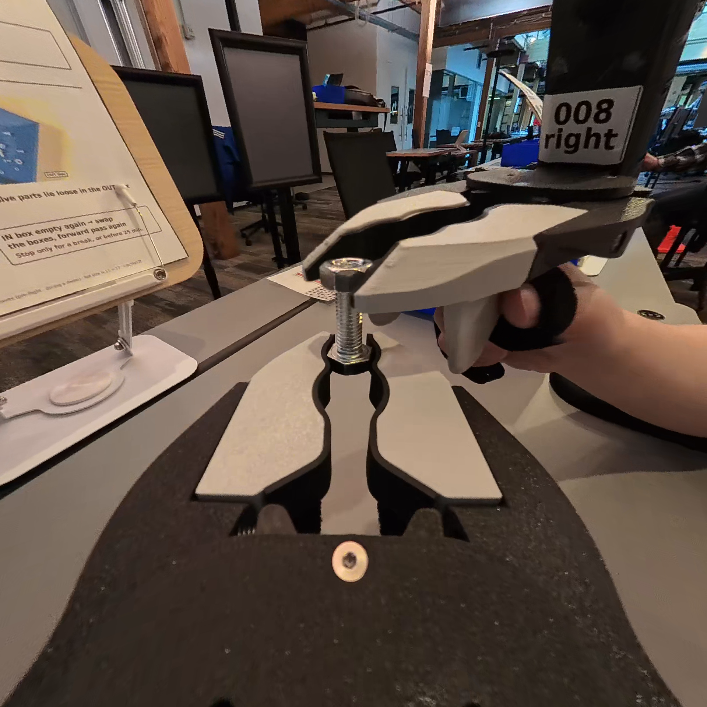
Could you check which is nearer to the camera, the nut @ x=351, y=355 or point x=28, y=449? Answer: That's the nut @ x=351, y=355.
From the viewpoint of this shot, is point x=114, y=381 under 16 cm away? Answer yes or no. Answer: no
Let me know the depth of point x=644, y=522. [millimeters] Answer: Approximately 235 mm.
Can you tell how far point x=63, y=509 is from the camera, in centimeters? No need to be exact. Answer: Roughly 25 cm from the viewpoint.
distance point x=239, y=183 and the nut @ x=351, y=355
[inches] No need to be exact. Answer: Approximately 146 in.
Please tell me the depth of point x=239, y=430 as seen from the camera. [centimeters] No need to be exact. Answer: 8 cm or so.
